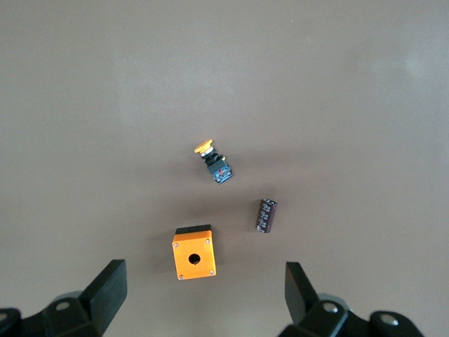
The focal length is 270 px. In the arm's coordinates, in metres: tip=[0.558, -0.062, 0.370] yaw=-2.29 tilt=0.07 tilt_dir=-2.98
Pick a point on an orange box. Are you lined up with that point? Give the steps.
Orange box: pixel (192, 245)
Spot straight below the gripper: (208, 172)
Error right in the picture ≈ -0.033 m
Error up in the picture ≈ -0.127 m
Picture right, in the arm's axes = (cos(yaw), sin(yaw)) = (cos(-2.29), sin(-2.29)) = (-0.659, -0.752)
Picture up, in the arm's axes = (-sin(yaw), cos(yaw)) = (0.752, -0.659)
Move = error right · picture right + error up · picture up = -0.033 · (-0.659, -0.752) + (-0.127) · (0.752, -0.659) = (-0.074, 0.109) m
Target = tip + move = (0.558, -0.062) + (-0.074, 0.109) = (0.484, 0.047) m
Length of the move = √((-0.074)² + 0.109²) = 0.132 m
Lined up (within 0.02 m)? 0.132 ≥ 0.02, so no
